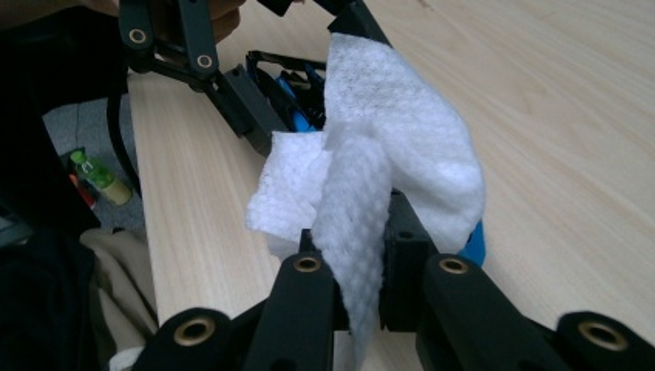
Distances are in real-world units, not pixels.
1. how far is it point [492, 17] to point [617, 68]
Approx. 9.8 centimetres
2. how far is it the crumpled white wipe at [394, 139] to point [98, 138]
Approx. 141.4 centimetres
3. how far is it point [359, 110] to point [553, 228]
Approx. 12.6 centimetres
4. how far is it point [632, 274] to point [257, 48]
Approx. 28.5 centimetres
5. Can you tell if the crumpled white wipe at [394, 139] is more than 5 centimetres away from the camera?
Yes
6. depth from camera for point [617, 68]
Approx. 22.0 centimetres
